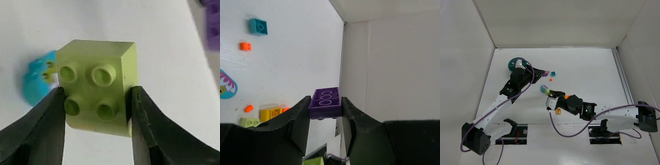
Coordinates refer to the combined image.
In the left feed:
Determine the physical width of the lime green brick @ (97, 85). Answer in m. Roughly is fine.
around 0.03 m
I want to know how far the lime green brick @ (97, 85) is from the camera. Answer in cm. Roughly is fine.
around 14 cm
